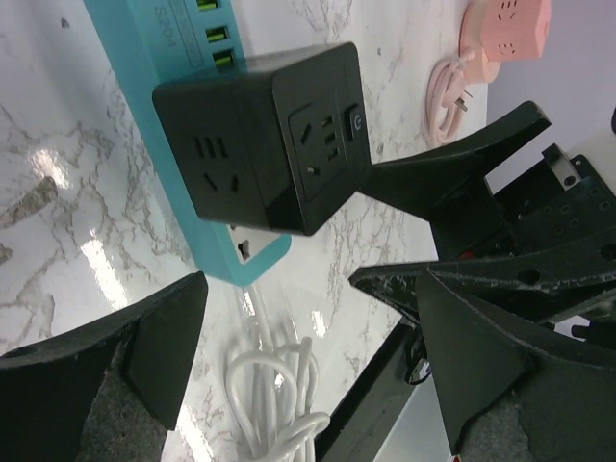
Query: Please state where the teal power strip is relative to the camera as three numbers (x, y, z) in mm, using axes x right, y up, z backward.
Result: (-60, 73, -143)
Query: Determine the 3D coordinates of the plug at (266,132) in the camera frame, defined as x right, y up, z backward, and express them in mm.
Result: (-15, 32, -120)
